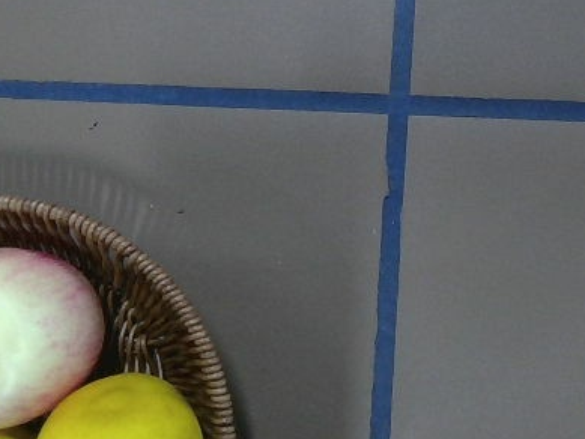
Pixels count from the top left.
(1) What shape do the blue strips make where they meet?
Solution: A cross
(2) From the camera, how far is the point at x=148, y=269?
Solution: 0.324 metres.
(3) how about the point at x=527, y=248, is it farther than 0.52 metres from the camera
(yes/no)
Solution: No.
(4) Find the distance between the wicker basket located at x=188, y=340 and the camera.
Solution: 0.330 metres.
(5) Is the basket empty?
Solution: No, it has round, fruit-like items in it.
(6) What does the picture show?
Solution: Part of a brown wicker basket holding a yellow fruit-like item and a pale pinkish-white round one, on a grey surface marked with crossing strips of blue tape.
